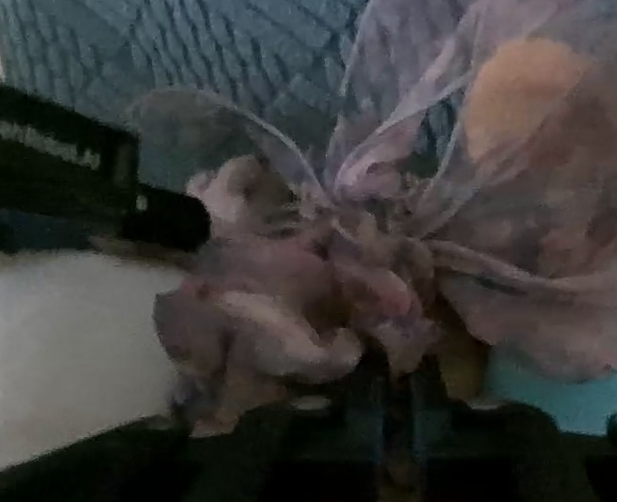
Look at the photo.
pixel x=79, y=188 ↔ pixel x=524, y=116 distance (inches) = 4
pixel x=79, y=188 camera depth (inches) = 6
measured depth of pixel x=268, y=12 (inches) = 9
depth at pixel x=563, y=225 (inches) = 6
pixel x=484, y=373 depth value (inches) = 6
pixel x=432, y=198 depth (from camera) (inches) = 6
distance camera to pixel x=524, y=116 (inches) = 6
